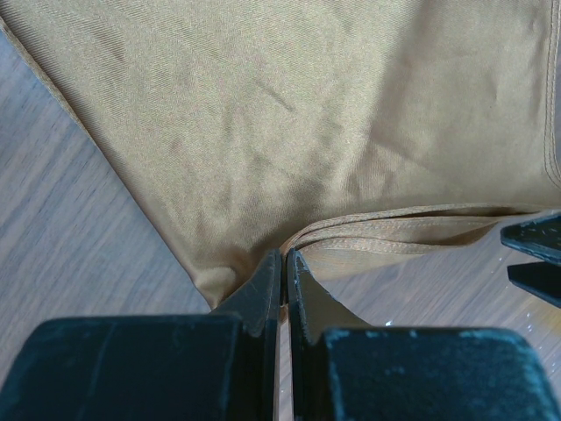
**Question:** The spot at <359, 121> and the spot at <502, 139>: which one is nearer to the camera?
**Answer:** The spot at <359, 121>

**Question:** What's the distance to the spot at <384, 246> from the camera position in millimetres? No need to be exact. Write numbers in words.
**Answer:** Two hundred four millimetres

**Question:** What's the difference between how far the spot at <396, 183> is and how far the spot at <42, 256> is from the camera in millimetres? No need to be exact. Write numbers in words.
**Answer:** Forty-nine millimetres

